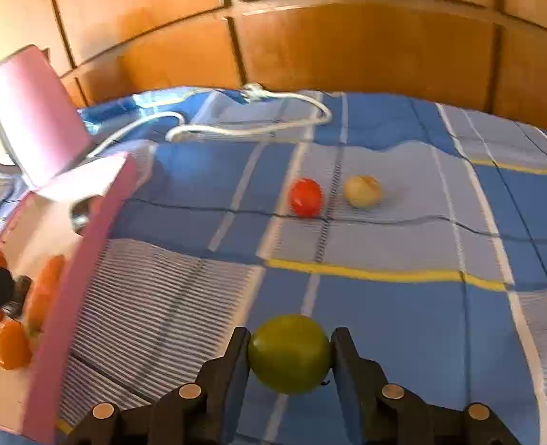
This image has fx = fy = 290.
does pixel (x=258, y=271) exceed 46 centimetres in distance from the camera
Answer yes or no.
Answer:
no
